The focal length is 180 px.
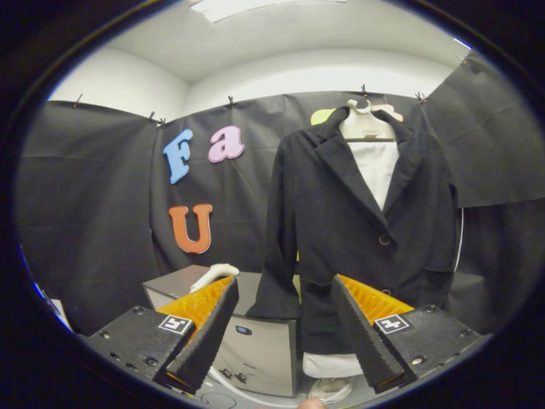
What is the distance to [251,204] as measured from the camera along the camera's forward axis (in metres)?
0.84

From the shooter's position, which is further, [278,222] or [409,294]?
[278,222]

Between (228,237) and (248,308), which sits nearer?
(248,308)

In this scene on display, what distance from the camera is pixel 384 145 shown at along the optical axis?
319 millimetres

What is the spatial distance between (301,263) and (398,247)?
0.19 meters

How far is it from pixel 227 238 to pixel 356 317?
2.795 ft

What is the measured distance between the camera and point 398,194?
0.28 metres

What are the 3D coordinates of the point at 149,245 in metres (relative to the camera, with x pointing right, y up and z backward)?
(-0.743, -0.270, -0.879)

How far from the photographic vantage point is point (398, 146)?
30.1 cm

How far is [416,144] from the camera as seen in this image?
0.935 ft

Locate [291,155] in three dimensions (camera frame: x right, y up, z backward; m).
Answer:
(0.040, 0.121, -0.384)

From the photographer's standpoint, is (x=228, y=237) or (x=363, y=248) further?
(x=228, y=237)

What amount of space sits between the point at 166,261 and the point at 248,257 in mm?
548

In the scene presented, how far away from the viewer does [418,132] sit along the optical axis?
0.30 metres

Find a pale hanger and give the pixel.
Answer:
(370, 124)

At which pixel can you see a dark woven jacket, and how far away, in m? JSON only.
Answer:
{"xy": [351, 226], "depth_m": 0.304}

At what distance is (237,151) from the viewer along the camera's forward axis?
0.87m

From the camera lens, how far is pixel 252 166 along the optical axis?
0.84 meters

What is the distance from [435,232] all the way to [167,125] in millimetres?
1491
